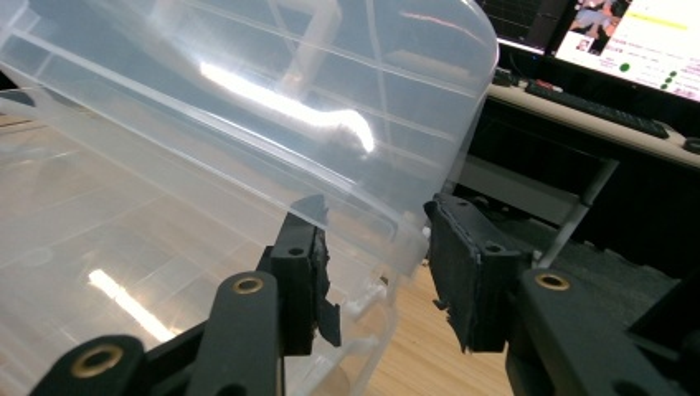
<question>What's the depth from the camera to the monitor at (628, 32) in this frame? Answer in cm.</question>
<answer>about 119.1 centimeters</answer>
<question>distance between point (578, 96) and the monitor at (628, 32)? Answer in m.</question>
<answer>about 0.253 meters</answer>
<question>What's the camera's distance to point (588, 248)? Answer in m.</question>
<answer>about 1.921 meters</answer>
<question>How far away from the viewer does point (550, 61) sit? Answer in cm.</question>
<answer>about 133.9 centimeters</answer>
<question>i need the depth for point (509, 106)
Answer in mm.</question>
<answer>about 1046 millimeters</answer>
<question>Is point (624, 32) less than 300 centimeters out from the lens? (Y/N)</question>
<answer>Y</answer>
